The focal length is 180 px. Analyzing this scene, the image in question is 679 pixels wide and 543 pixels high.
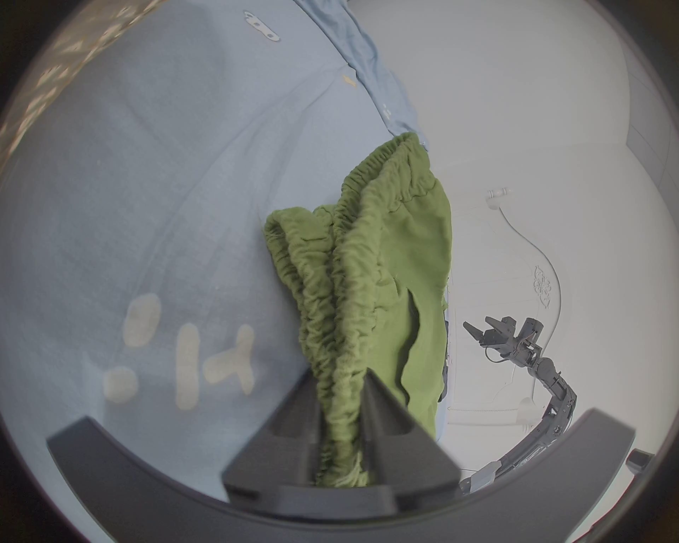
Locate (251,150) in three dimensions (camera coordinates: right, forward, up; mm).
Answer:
(-41, 72, 58)

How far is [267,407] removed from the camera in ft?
0.206

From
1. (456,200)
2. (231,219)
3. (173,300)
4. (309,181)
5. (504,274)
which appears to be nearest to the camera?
(173,300)

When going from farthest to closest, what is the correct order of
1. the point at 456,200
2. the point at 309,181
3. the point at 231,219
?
the point at 456,200
the point at 309,181
the point at 231,219

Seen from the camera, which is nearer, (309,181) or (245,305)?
(245,305)

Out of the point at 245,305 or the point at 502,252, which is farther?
the point at 502,252

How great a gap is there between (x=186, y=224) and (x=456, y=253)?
4.029 feet

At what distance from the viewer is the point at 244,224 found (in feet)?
0.220

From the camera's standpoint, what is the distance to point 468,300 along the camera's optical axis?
87.1 centimetres

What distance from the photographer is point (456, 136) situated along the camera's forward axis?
111.6cm

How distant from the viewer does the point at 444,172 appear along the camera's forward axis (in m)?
1.370

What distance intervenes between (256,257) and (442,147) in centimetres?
180.6

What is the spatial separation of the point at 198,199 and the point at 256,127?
0.054 m

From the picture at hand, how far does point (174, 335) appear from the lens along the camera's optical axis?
0.041 m

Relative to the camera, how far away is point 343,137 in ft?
0.514

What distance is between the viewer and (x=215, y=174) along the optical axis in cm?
5.8

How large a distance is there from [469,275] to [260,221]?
45.19 inches

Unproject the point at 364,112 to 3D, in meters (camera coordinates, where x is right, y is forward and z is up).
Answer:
(0.040, 0.236, 0.258)

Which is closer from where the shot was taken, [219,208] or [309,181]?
[219,208]

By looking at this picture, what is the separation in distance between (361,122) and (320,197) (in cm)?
19.9

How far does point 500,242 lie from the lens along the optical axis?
0.861 m

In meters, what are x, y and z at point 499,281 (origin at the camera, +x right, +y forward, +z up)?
(0.869, 0.795, -0.053)
